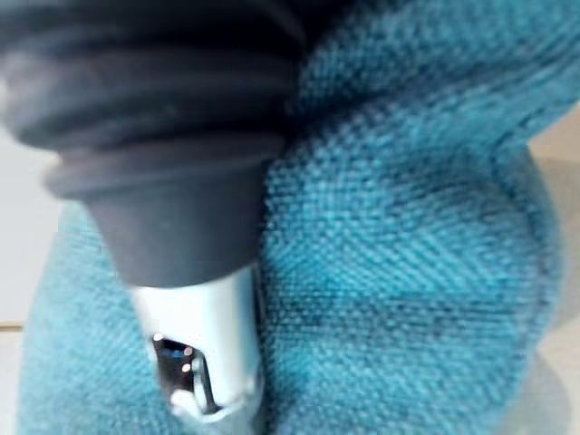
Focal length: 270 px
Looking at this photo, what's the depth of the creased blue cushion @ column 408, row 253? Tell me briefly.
8.0 cm.
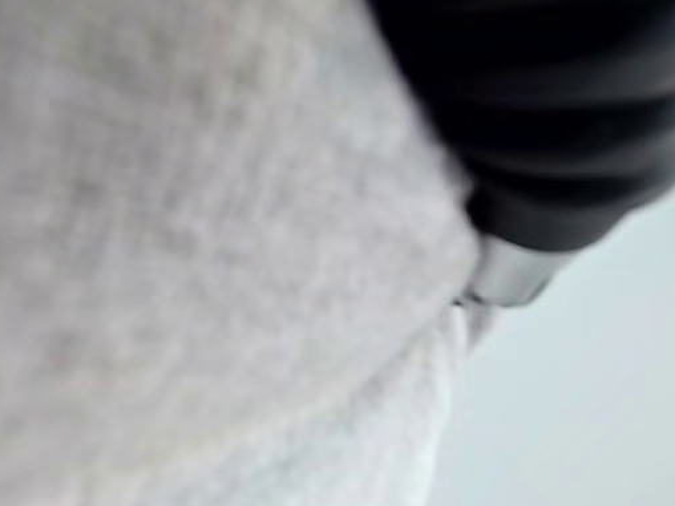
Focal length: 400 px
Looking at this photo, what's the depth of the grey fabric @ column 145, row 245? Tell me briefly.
4.2 cm.
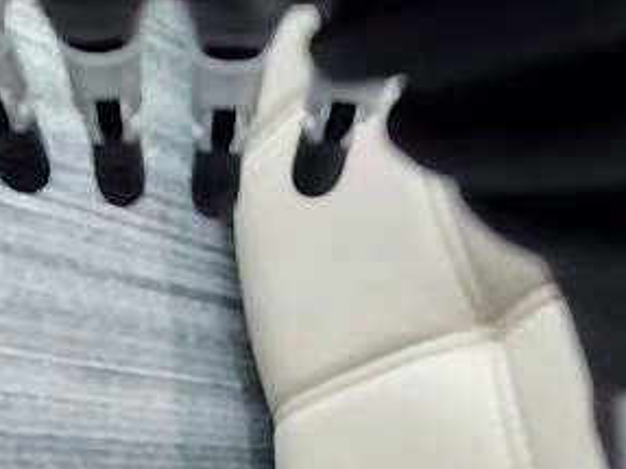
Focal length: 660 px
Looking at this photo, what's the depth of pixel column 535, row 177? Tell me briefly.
7.8 cm.
